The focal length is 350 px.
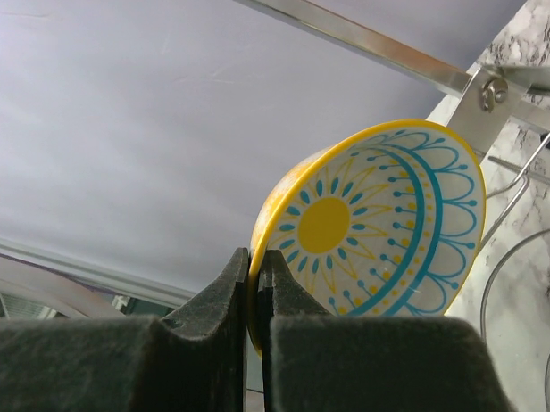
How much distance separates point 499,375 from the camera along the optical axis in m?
0.189

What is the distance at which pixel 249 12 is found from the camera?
13.13 inches

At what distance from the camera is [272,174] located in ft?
1.581

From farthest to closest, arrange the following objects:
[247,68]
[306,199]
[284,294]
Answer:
[247,68]
[306,199]
[284,294]

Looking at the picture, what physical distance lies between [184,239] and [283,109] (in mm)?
314

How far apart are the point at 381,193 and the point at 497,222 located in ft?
0.331

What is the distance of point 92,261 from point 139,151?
1.093 ft

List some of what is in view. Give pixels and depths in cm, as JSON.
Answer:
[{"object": "glossy yellow-and-teal ceramic bowl", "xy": [370, 222], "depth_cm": 18.1}]

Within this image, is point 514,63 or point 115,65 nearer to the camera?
point 514,63

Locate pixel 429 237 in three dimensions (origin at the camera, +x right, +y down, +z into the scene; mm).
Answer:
(79, 16, 179)

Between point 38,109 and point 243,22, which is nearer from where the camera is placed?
point 243,22

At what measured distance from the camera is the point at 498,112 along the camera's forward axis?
17.9 centimetres

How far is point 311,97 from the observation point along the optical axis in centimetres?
39.2

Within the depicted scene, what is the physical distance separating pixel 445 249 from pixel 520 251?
6.5cm

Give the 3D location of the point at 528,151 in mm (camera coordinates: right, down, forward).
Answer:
(161, -35, 222)

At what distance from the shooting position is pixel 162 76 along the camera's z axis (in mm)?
391

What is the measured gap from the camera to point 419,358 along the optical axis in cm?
3.2

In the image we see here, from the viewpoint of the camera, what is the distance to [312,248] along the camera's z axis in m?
0.178
